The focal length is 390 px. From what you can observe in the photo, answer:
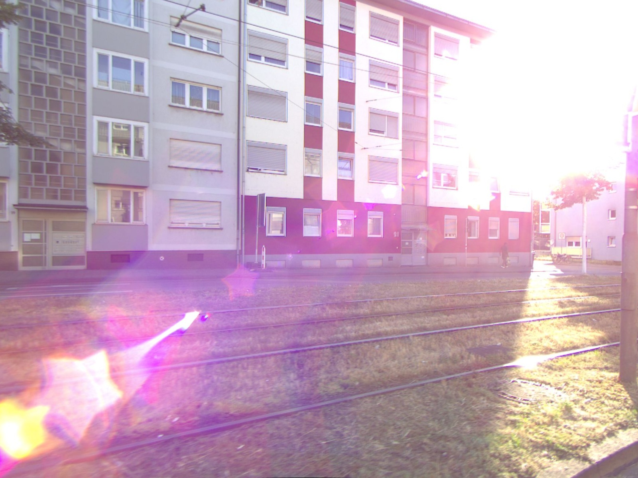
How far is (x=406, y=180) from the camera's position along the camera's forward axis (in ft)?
82.9

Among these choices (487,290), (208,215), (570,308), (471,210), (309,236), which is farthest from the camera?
(471,210)

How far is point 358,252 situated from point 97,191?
46.1 feet

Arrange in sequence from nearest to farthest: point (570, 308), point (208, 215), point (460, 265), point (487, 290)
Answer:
point (570, 308) → point (487, 290) → point (208, 215) → point (460, 265)

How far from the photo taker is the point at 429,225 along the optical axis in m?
25.0

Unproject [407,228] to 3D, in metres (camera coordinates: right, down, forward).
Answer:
(5.71, -0.64, 25.39)

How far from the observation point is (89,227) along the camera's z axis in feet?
54.7

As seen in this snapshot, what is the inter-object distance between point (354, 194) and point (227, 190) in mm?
7651

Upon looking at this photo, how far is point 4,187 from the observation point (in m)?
15.2

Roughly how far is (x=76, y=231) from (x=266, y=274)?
831 cm

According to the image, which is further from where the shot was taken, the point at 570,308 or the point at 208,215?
the point at 208,215

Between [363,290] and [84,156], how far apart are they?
538 inches

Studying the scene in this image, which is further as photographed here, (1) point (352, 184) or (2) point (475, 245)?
(2) point (475, 245)

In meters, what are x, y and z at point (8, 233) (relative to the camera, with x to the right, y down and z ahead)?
(-12.32, -0.21, 15.26)

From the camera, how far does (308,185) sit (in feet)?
71.6

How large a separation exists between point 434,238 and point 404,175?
450 centimetres

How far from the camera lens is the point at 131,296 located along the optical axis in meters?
8.67

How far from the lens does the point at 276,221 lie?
71.0 ft

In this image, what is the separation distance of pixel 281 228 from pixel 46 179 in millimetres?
10806

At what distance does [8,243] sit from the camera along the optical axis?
1525cm

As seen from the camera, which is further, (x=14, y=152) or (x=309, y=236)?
(x=309, y=236)

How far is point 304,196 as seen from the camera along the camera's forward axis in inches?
857

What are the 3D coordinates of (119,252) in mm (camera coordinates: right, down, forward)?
(-8949, 578, 17417)
